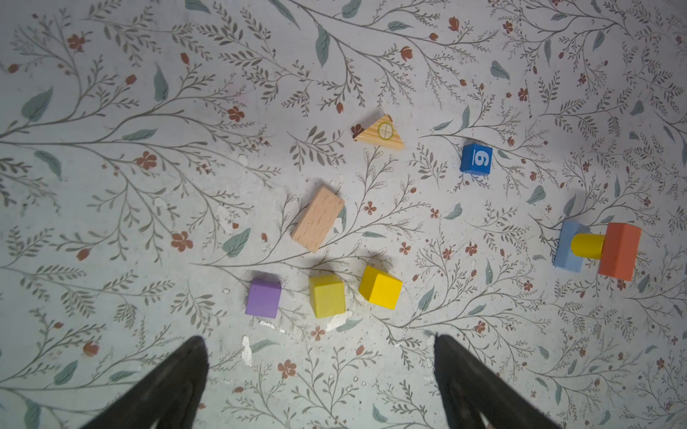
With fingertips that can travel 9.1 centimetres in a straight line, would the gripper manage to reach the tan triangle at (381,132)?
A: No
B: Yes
A
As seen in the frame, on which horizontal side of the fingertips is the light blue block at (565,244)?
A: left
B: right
B
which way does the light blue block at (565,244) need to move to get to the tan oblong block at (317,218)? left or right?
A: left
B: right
A
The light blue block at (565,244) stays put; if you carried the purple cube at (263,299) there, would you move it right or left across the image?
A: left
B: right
B
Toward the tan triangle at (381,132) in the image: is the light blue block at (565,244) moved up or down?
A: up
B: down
A
